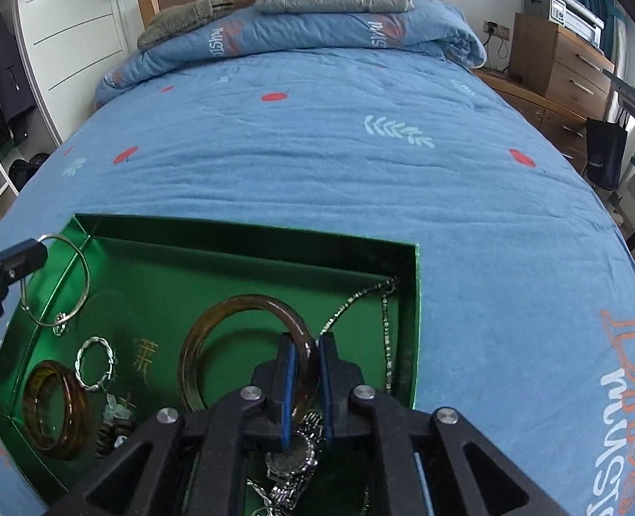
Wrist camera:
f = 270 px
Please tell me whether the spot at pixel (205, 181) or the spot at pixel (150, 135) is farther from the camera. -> spot at pixel (150, 135)
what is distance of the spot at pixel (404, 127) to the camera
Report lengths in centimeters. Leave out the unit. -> 30.9
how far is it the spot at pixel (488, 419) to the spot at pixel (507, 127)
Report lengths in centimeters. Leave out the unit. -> 45.9
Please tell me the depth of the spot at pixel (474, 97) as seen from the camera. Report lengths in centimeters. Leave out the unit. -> 44.0
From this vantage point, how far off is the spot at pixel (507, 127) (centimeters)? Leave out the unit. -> 34.6
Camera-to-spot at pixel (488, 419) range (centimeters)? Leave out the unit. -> 10.8
